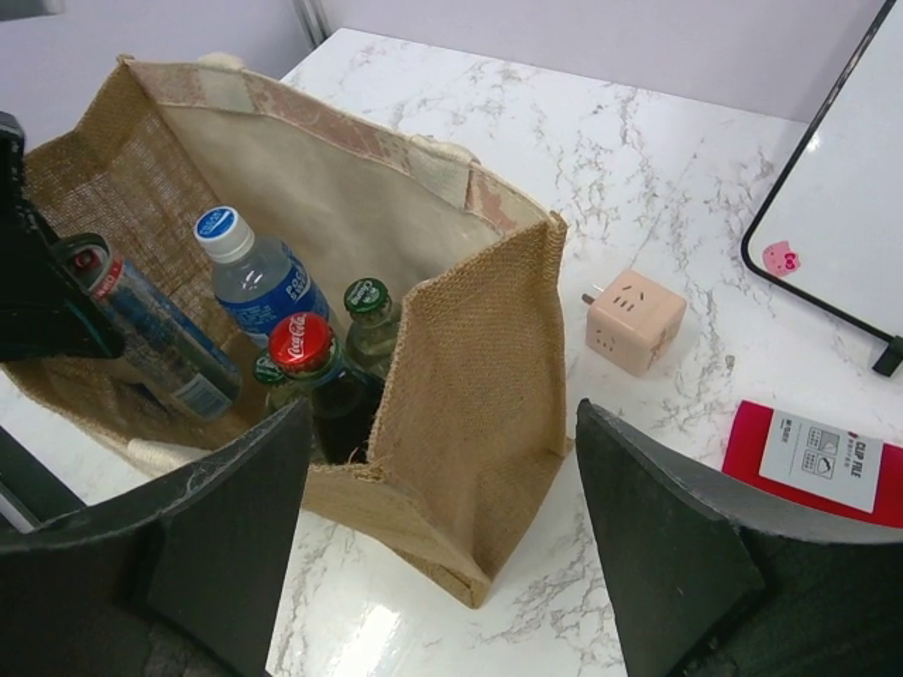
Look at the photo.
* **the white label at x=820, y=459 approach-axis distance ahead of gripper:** 10.4 cm.
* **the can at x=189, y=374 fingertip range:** 23.1 cm.
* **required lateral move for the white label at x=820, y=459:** Right.
